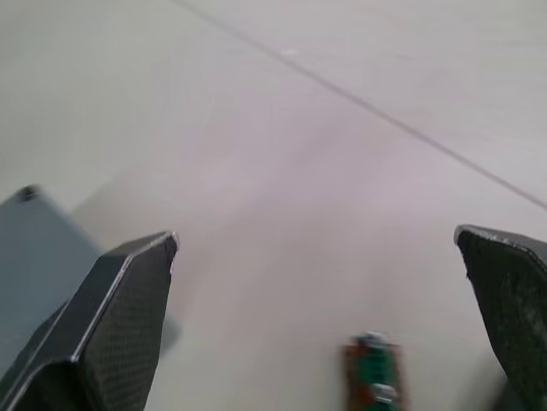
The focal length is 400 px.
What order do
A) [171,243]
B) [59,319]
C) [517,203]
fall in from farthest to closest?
1. [517,203]
2. [171,243]
3. [59,319]

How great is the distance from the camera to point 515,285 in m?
0.073

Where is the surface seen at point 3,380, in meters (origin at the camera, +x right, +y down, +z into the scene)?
(-0.037, 0.024, 0.055)

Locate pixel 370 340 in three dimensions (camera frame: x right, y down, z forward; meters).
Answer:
(0.040, 0.056, 0.163)

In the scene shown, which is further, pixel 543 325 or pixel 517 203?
pixel 517 203

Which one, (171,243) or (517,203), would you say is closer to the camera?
(171,243)

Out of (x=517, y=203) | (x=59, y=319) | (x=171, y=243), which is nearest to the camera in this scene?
(x=59, y=319)

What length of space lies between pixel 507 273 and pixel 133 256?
0.236 feet

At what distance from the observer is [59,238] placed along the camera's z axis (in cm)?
15.0

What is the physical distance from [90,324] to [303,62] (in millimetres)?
254

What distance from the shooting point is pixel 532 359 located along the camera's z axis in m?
0.068

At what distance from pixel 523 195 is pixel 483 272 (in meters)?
0.155

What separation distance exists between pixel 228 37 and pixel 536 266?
0.922 ft

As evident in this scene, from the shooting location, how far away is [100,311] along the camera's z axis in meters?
0.062

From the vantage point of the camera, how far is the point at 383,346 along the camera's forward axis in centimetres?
16.0

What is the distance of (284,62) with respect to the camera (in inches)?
11.04

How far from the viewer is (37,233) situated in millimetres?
152

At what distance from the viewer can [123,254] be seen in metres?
0.075

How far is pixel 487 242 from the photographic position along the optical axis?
0.084 meters

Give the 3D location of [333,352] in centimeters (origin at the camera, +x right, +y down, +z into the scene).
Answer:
(2.6, 6.3, 16.9)

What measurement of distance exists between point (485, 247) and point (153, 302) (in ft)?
0.237

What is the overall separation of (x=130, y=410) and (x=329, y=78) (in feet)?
0.798

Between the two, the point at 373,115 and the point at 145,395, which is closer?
the point at 145,395
